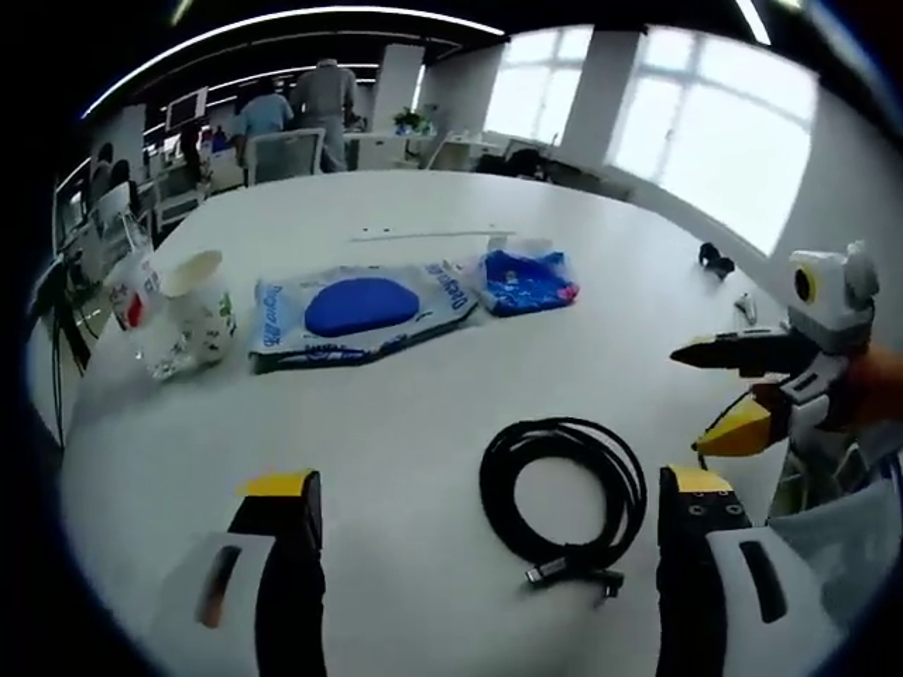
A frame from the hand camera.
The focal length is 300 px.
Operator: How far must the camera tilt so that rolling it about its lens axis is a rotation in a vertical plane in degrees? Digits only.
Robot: 41
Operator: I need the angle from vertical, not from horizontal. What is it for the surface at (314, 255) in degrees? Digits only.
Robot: 90
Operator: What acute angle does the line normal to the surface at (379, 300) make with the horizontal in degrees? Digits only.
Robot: 87
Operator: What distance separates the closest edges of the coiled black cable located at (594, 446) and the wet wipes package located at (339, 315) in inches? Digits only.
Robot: 4
